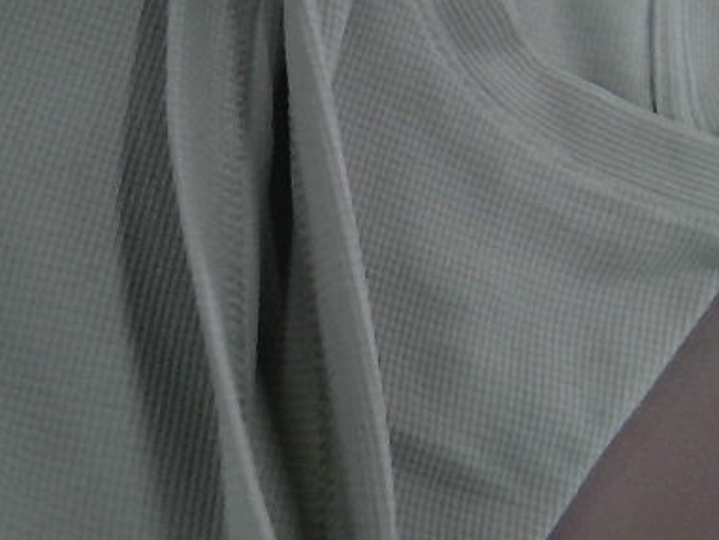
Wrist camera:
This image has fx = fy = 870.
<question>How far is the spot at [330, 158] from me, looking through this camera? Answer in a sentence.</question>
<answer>The spot at [330, 158] sits 19.0 cm from the camera.</answer>
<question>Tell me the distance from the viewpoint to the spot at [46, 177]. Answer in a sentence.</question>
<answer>The distance between the lens and the spot at [46, 177] is 18.8 cm.</answer>
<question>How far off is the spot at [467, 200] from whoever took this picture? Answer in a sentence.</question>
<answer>The camera is separated from the spot at [467, 200] by 21.2 cm.</answer>
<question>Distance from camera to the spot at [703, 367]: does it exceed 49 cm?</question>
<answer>no</answer>
